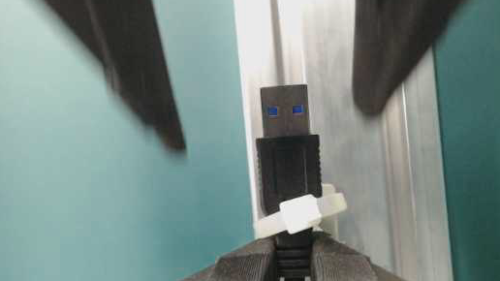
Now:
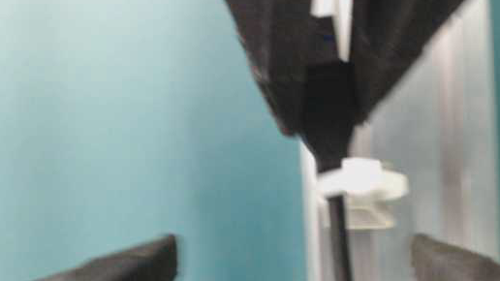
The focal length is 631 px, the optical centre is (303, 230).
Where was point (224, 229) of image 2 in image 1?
[171, 255]
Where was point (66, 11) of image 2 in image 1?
out of view
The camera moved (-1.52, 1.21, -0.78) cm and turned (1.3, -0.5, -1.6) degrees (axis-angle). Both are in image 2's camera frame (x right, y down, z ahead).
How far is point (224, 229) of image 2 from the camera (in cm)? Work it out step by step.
In image 1: (171, 255)
Lens distortion: small
Corrected for the turn = (171, 255) rotated by (-1.3, 0.5, 1.6) degrees = (176, 266)
Shift in x = 176 - 224 = -48 px
Pixels from centre = 176 - 303 = -127 px
Depth = (focal length * move right - pixels from centre * move ahead) / shift = (631 * (-1.52) - (-127) * (-0.78)) / (-48) = (-959.12 - 99.06) / (-48) = -1058.18 / (-48) = 22.0 cm
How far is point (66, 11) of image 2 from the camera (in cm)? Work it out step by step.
In image 1: out of view, so can't triangulate
Depth ≈ 21.3 cm
